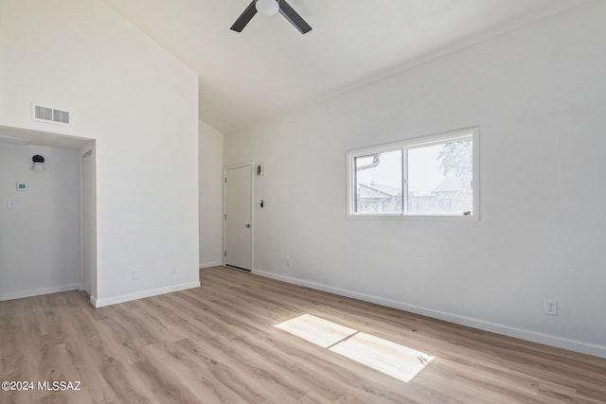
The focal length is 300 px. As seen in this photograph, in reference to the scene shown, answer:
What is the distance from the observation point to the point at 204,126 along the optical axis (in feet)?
20.6

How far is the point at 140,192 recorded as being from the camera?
4.13m

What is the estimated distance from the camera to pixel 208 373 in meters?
2.23

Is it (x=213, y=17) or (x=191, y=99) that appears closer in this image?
(x=213, y=17)

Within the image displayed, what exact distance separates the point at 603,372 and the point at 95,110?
5613 mm

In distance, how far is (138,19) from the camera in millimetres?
3904

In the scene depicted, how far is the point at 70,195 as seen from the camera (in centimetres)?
450

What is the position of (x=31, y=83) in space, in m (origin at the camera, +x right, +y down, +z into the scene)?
(-3.03, -1.32, 3.36)

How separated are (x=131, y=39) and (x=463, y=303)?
523cm

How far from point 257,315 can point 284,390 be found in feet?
4.89

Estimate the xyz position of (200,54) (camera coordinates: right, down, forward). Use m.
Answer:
(-1.45, -2.08, 4.23)

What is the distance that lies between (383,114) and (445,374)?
2.85 meters

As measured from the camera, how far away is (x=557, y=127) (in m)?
2.61

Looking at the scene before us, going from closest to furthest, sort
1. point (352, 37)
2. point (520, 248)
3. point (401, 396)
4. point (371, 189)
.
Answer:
1. point (401, 396)
2. point (520, 248)
3. point (352, 37)
4. point (371, 189)

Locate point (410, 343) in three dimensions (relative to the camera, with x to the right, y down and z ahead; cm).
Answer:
(97, 128, 271)

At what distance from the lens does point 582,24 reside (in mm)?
2512

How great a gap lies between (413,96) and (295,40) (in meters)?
1.53

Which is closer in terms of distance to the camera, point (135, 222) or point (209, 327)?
point (209, 327)

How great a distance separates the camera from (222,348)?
2.62 m

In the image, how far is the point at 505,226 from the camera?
9.40 feet

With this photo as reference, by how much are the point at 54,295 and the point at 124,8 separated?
3.98m

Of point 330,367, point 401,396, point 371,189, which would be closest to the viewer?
point 401,396
